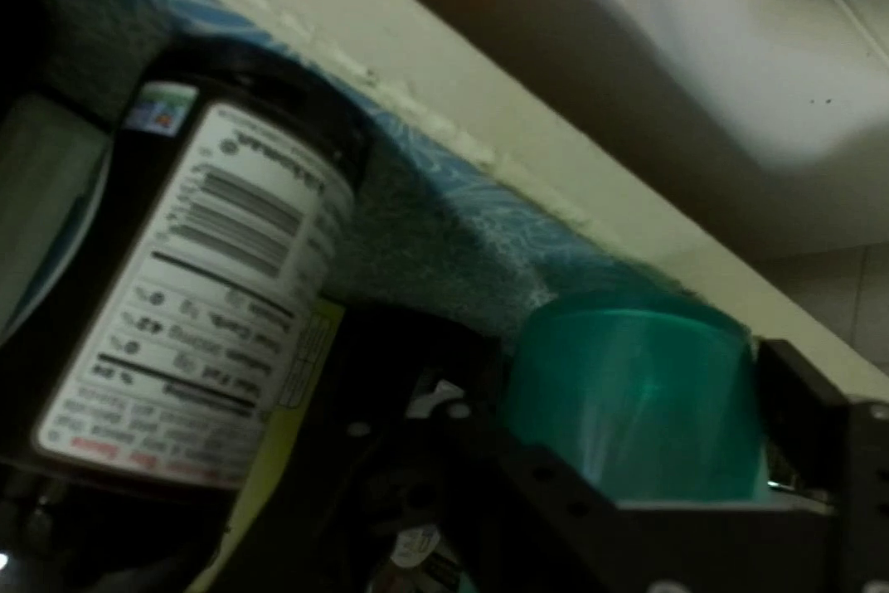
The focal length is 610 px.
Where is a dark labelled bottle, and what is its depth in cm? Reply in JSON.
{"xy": [202, 274], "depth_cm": 9.9}
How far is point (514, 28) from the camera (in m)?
0.233
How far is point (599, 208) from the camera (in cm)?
15.0
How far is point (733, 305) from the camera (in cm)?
18.4
